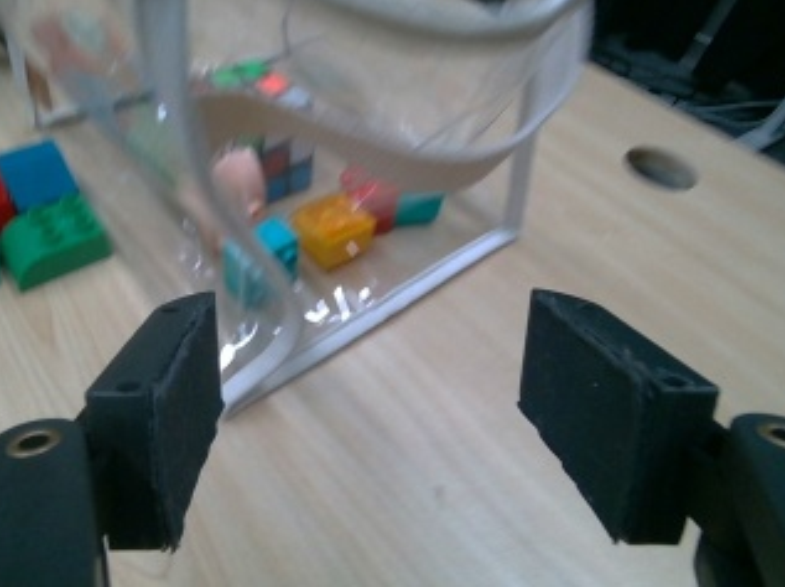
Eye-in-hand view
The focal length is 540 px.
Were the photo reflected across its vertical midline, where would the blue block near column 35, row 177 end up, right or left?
right
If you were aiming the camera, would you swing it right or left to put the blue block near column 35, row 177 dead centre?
left
